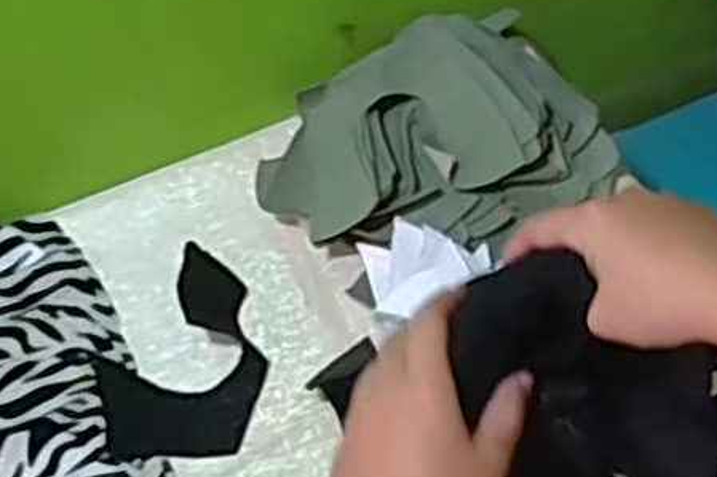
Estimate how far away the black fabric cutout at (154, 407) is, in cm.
69.1
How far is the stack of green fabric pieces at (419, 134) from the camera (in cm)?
77.9
